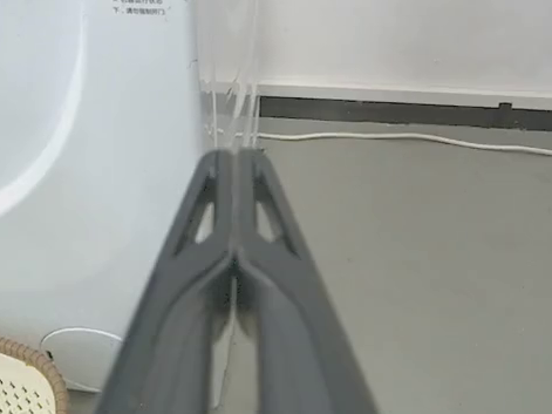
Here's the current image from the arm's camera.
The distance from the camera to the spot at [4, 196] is 423 mm.
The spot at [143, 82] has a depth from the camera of 333 mm.
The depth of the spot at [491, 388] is 660 mm.
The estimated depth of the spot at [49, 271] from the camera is 463 mm.
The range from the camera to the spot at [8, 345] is 494 mm.
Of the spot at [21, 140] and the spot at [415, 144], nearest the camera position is the spot at [21, 140].
